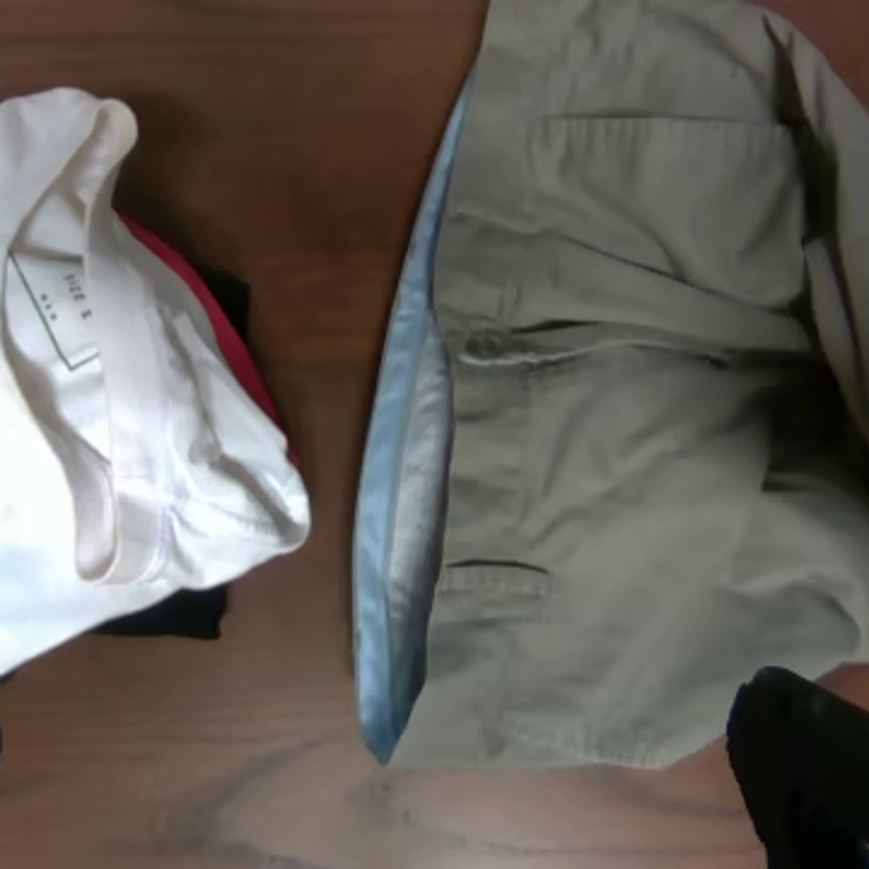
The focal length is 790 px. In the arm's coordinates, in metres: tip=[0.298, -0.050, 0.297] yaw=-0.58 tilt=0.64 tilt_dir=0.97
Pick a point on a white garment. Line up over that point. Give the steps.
White garment: pixel (1, 469)
Where the gripper would land: (354, 613)
Error right in the image ~ -0.126 m
Error up in the image ~ 0.054 m
Image right, in the arm's axes = (cos(yaw), sin(yaw)) = (cos(-0.58), sin(-0.58)) = (0.836, -0.548)
Image up, in the arm's axes = (-sin(yaw), cos(yaw)) = (0.548, 0.836)
Move = error right * image right + error up * image up = -0.126 * (0.836, -0.548) + 0.054 * (0.548, 0.836) = (-0.076, 0.114) m
New position = tip + move = (0.298, -0.050) + (-0.076, 0.114) = (0.222, 0.064) m
Distance to move = sqrt((-0.076)**2 + 0.114**2) = 0.137 m
Lined up before the move (within 0.02 m)? 0.137 >= 0.02, so no
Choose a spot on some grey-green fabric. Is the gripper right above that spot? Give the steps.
Grey-green fabric: pixel (751, 363)
Where the gripper would land: (354, 613)
Error right in the image ~ 0.208 m
Error up in the image ~ 0.130 m
Image right, in the arm's axes = (cos(yaw), sin(yaw)) = (cos(-0.58), sin(-0.58)) = (0.836, -0.548)
Image up, in the arm's axes = (-sin(yaw), cos(yaw)) = (0.548, 0.836)
Move = error right * image right + error up * image up = 0.208 * (0.836, -0.548) + 0.130 * (0.548, 0.836) = (0.245, -0.005) m
New position = tip + move = (0.298, -0.050) + (0.245, -0.005) = (0.543, -0.055) m
Distance to move = sqrt(0.245**2 + (-0.005)**2) = 0.245 m
Lined up (within 0.02 m)? 0.245 >= 0.02, so no
